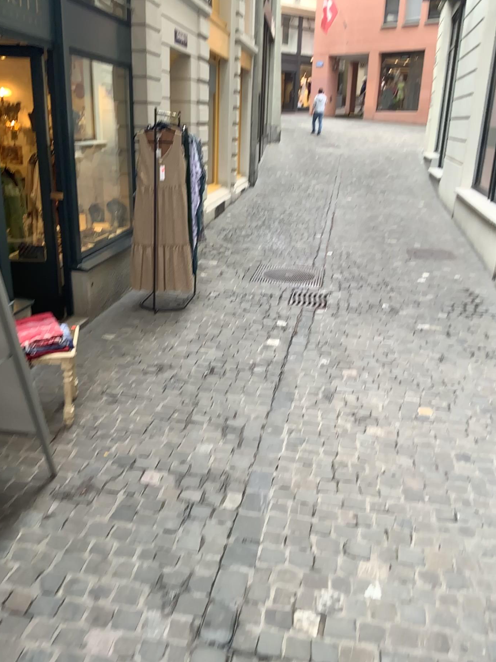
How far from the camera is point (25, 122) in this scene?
13.6 ft

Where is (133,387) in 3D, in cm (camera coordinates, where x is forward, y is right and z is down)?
(373, -74, 37)

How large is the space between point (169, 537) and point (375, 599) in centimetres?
84

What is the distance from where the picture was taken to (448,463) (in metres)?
2.96

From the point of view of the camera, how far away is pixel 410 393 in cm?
376

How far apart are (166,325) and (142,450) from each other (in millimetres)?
1872

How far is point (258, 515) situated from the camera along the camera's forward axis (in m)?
2.52

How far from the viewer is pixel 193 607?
202 cm

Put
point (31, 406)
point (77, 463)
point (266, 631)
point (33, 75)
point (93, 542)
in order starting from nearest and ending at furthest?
1. point (266, 631)
2. point (93, 542)
3. point (31, 406)
4. point (77, 463)
5. point (33, 75)

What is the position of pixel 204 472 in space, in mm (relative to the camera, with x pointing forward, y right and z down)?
(2834, -213, 688)

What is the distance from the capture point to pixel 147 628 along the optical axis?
6.33ft

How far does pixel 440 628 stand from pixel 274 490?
931mm

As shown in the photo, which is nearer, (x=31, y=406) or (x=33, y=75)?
(x=31, y=406)

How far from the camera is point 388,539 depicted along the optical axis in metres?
2.39

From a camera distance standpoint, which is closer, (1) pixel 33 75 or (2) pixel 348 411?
(2) pixel 348 411

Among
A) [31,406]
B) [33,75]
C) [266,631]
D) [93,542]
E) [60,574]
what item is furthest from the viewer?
[33,75]

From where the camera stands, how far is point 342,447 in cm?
309

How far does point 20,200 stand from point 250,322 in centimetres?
198

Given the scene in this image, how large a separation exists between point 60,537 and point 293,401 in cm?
170

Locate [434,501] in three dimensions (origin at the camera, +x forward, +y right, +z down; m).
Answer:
(2.65, 0.85, 0.78)

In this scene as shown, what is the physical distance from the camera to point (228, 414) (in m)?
3.41

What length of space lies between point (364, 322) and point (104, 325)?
2.18m
